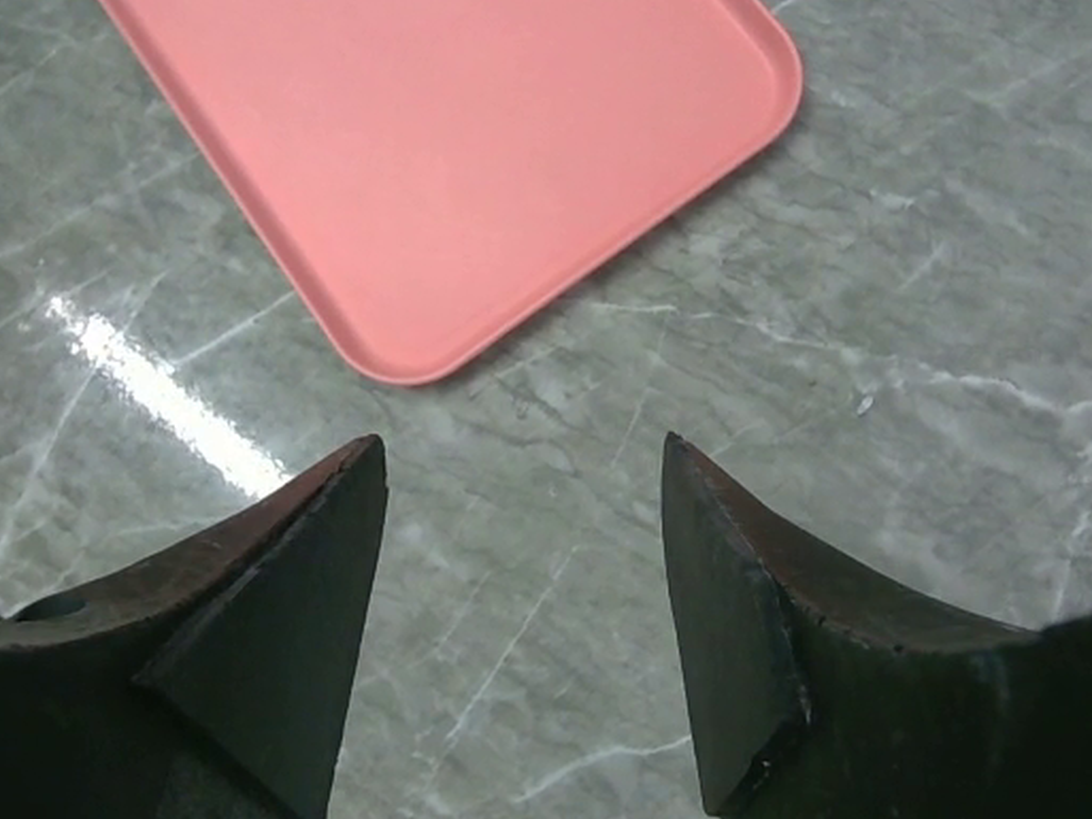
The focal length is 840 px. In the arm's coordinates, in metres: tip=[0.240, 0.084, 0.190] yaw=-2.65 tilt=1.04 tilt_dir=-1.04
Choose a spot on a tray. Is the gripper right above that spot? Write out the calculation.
Tray: pixel (426, 84)
Spot straight below the gripper: (571, 478)
Error right in the picture ≈ -0.062 m
Error up in the picture ≈ 0.165 m
Picture right, in the arm's axes = (cos(yaw), sin(yaw)) = (cos(-2.65), sin(-2.65)) = (-0.882, -0.472)
Picture up, in the arm's axes = (-sin(yaw), cos(yaw)) = (0.472, -0.882)
Move = error right × picture right + error up × picture up = -0.062 × (-0.882, -0.472) + 0.165 × (0.472, -0.882) = (0.133, -0.116) m
Goal = tip + move = (0.240, 0.084) + (0.133, -0.116) = (0.373, -0.032) m
Distance to move = √(0.133² + (-0.116)²) = 0.176 m
Lined up (within 0.02 m)? 0.176 ≥ 0.02, so no
